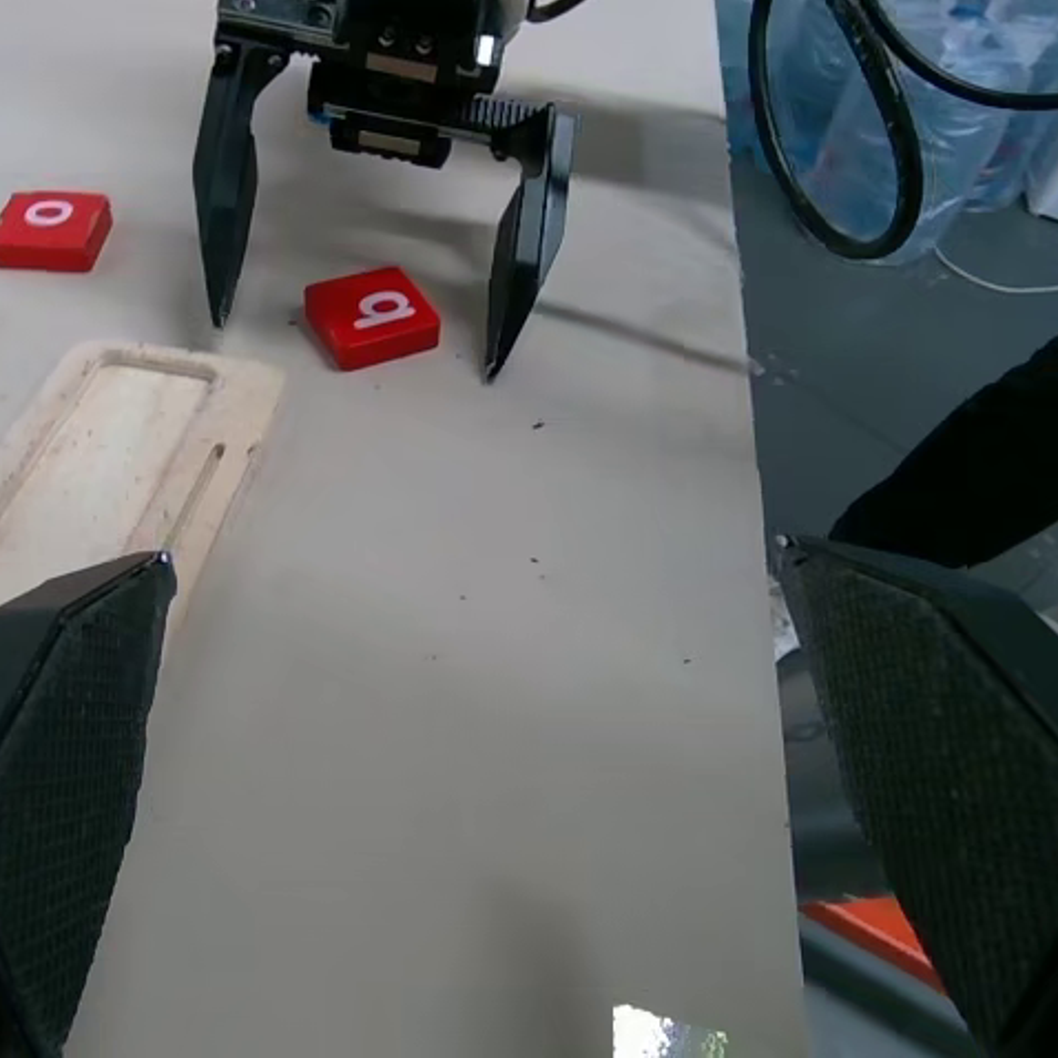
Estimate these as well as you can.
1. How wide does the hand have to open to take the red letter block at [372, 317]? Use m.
about 0.03m
